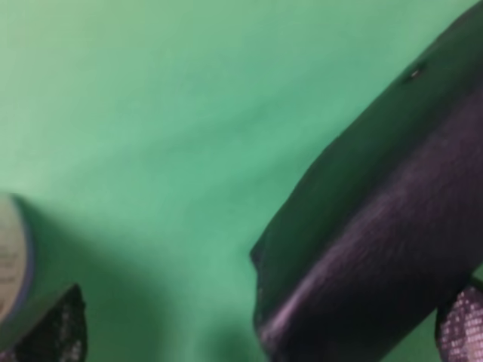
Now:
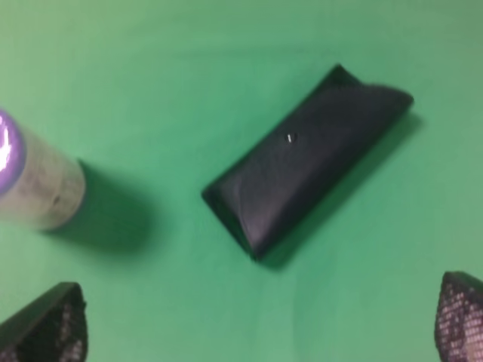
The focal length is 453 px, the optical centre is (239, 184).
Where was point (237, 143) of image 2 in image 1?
[329, 136]
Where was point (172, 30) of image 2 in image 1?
out of view
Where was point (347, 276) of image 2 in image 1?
out of view
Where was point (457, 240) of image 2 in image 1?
out of view
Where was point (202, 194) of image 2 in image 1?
[253, 256]
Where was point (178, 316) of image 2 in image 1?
out of view
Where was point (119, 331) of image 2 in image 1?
out of view
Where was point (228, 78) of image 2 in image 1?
out of view
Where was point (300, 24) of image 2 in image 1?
out of view
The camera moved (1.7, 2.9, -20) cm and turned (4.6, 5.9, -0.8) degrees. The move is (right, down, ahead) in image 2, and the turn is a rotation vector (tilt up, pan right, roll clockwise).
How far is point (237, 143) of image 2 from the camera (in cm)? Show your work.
Match in image 1: (329, 136)
Lens distortion: small
Corrected for the turn = (329, 136) rotated by (-4.6, -5.9, 0.8) degrees = (281, 174)
Disparity in x = 281 - 237 = 44 px
Pixels from centre = 281 - 239 = 42 px
Depth = (focal length * move right - pixels from centre * move ahead) / disparity = (453 * 1.7 - 42 * (-20)) / 44 = (770.1 - (-840)) / 44 = 1610.1 / 44 = 36.6 cm
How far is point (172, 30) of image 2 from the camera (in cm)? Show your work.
Match in image 1: out of view, so can't triangulate
Depth: about 39.3 cm
